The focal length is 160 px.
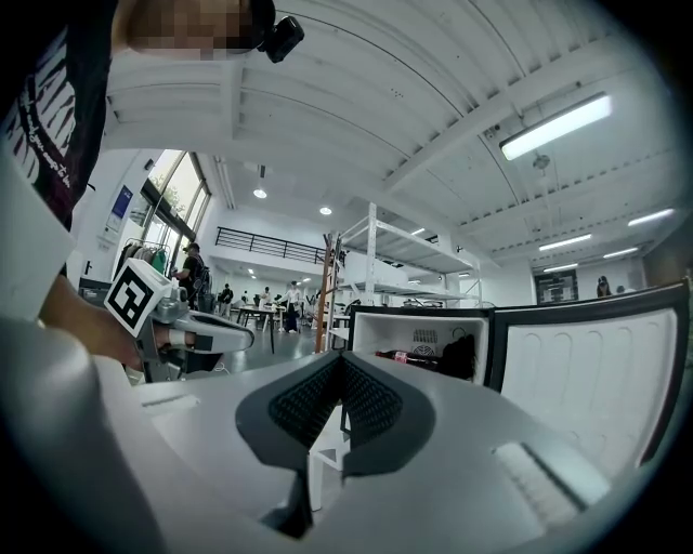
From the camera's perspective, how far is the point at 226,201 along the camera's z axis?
5.668 meters

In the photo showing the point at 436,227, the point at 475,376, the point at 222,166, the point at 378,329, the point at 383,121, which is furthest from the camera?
the point at 222,166

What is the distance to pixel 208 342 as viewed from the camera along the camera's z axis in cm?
15.4

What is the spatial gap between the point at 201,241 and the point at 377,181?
6196 millimetres

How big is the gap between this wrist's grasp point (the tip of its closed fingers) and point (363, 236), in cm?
137.9

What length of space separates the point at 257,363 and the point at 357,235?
2.262 meters

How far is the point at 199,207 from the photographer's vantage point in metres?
4.477

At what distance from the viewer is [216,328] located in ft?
0.554

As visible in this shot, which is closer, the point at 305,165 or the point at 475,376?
the point at 475,376

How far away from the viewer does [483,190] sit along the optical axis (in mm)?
1796

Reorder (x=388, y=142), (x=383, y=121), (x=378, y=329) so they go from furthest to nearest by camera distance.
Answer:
(x=388, y=142) > (x=383, y=121) > (x=378, y=329)

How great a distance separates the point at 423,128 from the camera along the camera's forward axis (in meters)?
1.192

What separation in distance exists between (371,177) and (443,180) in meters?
0.969

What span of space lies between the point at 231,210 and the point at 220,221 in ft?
2.135

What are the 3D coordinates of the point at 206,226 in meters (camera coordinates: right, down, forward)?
(-5.062, -1.664, 4.798)

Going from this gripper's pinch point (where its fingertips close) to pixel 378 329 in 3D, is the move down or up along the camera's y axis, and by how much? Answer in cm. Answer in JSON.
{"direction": "down", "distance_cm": 17.6}

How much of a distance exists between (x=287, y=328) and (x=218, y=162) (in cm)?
569.4

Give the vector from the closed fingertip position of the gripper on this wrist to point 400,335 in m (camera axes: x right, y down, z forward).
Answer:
(0.230, 0.205, 0.509)

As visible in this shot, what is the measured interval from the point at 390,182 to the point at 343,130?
0.862 m

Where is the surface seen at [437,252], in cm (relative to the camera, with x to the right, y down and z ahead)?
(97.6, -20.5, 156.9)

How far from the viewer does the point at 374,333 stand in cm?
59.7

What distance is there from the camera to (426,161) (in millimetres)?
1406

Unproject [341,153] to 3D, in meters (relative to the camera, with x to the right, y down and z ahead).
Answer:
(-0.037, -1.377, 1.640)

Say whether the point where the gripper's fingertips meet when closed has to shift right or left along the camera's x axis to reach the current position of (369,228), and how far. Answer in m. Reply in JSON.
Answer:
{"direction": "right", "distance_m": 0.186}

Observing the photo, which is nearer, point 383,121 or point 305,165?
point 383,121

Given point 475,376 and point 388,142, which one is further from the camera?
point 388,142

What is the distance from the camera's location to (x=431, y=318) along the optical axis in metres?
0.390
